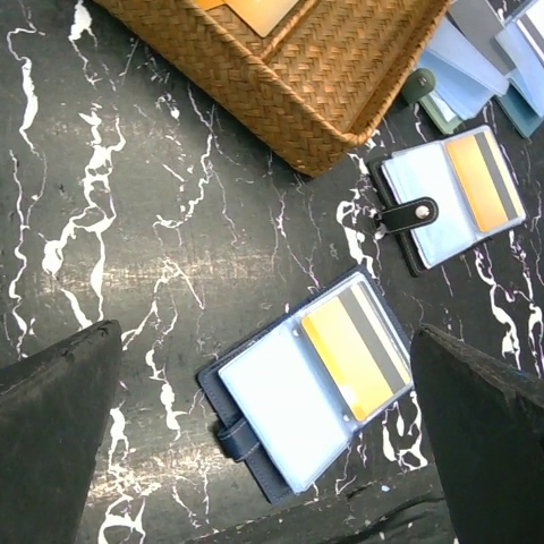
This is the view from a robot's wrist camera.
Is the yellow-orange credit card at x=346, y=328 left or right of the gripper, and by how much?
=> right by 5.6 centimeters
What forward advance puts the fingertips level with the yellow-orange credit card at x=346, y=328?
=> 11.7 centimeters
